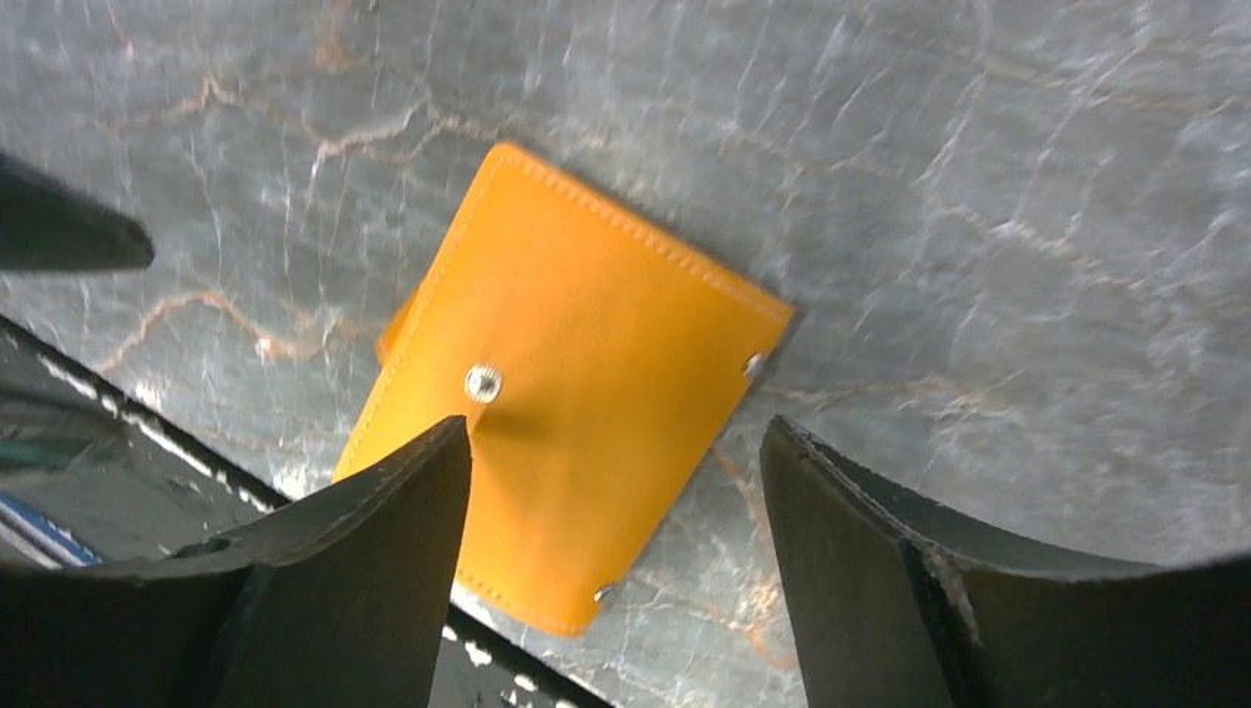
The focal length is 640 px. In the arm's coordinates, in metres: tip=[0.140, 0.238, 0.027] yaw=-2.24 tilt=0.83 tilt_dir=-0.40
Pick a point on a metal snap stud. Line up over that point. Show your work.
Metal snap stud: at (484, 382)
Going straight down, the gripper lands at: (622, 423)
Offset right in the image ≈ -0.033 m
Offset up in the image ≈ 0.010 m
Image right, in the arm's axes = (cos(yaw), sin(yaw)) = (cos(-2.24), sin(-2.24)) = (-0.620, -0.784)
Image up, in the arm's axes = (-sin(yaw), cos(yaw)) = (0.784, -0.620)
Move = offset right × image right + offset up × image up = -0.033 × (-0.620, -0.784) + 0.010 × (0.784, -0.620) = (0.028, 0.020) m
Goal = tip + move = (0.140, 0.238) + (0.028, 0.020) = (0.168, 0.258) m
Distance to move = √(0.028² + 0.020²) = 0.034 m
Lined up to begin with (within 0.02 m)? 0.034 ≥ 0.02, so no
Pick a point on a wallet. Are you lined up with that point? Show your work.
Wallet: at (580, 335)
Going straight down, the gripper lands at: (622, 423)
Offset right in the image ≈ -0.010 m
Offset up in the image ≈ 0.022 m
Image right, in the arm's axes = (cos(yaw), sin(yaw)) = (cos(-2.24), sin(-2.24)) = (-0.620, -0.784)
Image up, in the arm's axes = (-sin(yaw), cos(yaw)) = (0.784, -0.620)
Move = offset right × image right + offset up × image up = -0.010 × (-0.620, -0.784) + 0.022 × (0.784, -0.620) = (0.023, -0.006) m
Goal = tip + move = (0.140, 0.238) + (0.023, -0.006) = (0.163, 0.232) m
Distance to move = √(0.023² + (-0.006)²) = 0.024 m
Lined up (within 0.02 m)? 0.024 ≥ 0.02, so no
